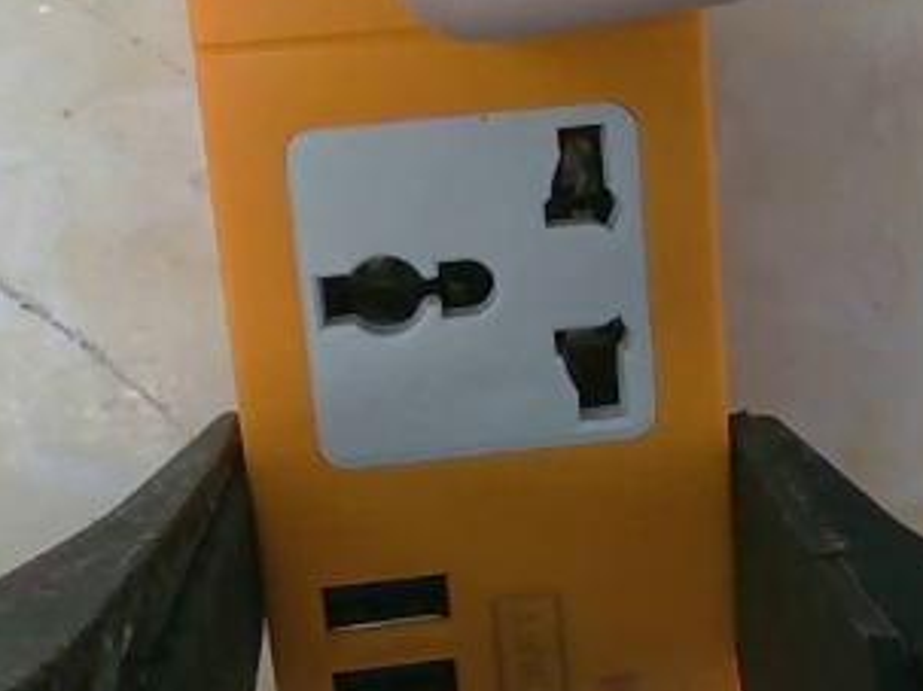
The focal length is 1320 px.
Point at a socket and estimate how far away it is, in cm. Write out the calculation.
Pixel: (467, 220)
Edges: (302, 303), (644, 267)
Size in the image = sqrt((644 - 302)**2 + (303 - 267)**2) = 344 px
Actual size ~ 3.3 cm
Depth = focal length * actual size / size in the image = 1320 * 3.3 / 344 = 12.7 cm
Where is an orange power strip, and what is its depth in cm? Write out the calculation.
Pixel: (491, 585)
Edges: (230, 318), (717, 256)
Size in the image = sqrt((717 - 230)**2 + (318 - 256)**2) = 491 px
Actual size ~ 4.7 cm
Depth = focal length * actual size / size in the image = 1320 * 4.7 / 491 = 12.6 cm
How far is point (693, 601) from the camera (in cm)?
13.6
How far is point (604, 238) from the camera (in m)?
0.128
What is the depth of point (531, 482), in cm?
13.2
